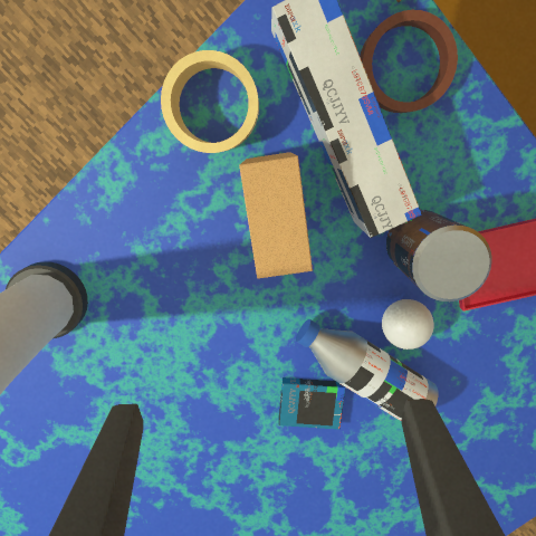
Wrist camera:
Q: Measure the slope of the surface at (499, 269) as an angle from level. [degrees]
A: 0 deg
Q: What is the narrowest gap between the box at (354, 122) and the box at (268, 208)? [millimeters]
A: 33 mm
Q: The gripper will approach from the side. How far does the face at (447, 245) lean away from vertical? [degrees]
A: 90 deg
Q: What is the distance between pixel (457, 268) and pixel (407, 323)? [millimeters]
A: 99 mm
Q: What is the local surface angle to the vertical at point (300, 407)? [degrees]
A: 90 deg
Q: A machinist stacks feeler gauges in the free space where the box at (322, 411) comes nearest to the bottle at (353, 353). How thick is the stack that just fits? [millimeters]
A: 10 mm
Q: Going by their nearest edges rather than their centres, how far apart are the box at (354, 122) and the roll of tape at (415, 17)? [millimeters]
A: 11 mm
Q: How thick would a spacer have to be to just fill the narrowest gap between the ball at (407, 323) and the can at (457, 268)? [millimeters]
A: 26 mm
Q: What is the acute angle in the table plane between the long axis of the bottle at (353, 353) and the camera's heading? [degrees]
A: 56 deg
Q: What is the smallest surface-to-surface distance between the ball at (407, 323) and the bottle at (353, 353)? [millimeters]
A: 14 mm
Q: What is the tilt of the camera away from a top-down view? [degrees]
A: 15 deg
